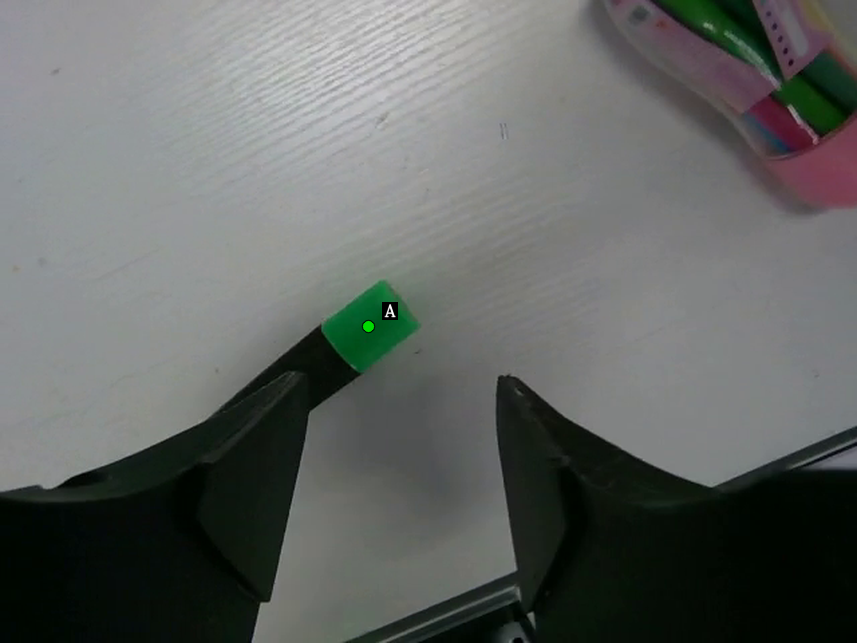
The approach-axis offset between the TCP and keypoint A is 6 centimeters.
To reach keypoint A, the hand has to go left.
